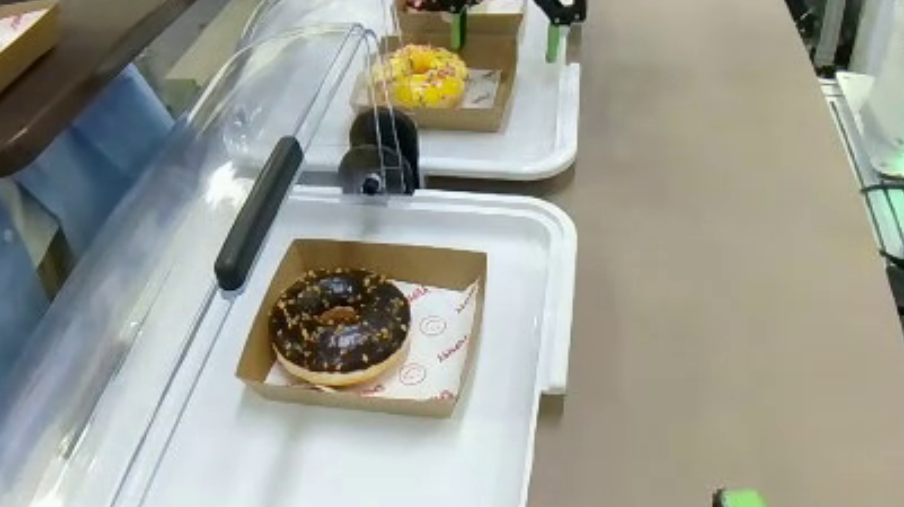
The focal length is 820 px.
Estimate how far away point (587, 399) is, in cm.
54.0
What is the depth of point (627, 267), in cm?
64.1
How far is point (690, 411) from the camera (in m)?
0.53
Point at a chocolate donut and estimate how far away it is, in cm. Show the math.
Pixel: (341, 318)
Edge pixels: (271, 327), (409, 327)
Span in the image = 409 - 271 = 138 px
Real span ≈ 9.3 cm
Depth = focal length * real span / span in the image = 820 * 9.3 / 138 = 55.3 cm
